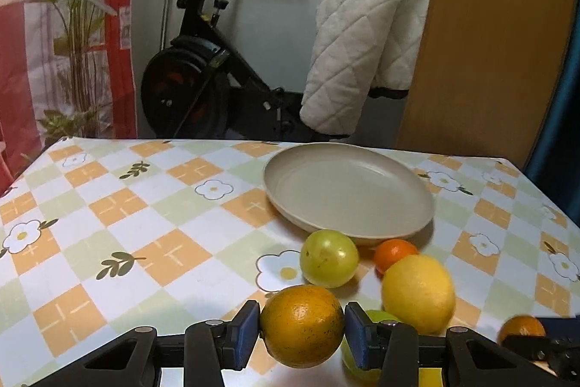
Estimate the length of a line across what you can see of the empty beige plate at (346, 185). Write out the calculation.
Real span ~ 19.3 cm
Edges: (263, 172), (434, 214)
Apparent span = sqrt((434 - 263)**2 + (214 - 172)**2) = 176 px
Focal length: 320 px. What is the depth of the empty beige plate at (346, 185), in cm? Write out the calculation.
Depth = focal length * real span / apparent span = 320 * 19.3 / 176 = 35.1 cm
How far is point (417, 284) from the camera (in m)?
0.211
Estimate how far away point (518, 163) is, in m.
0.597
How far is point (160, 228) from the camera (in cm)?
29.7
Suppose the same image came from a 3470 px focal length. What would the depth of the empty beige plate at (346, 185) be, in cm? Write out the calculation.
Depth = focal length * real span / apparent span = 3470 * 19.3 / 176 = 380.5 cm
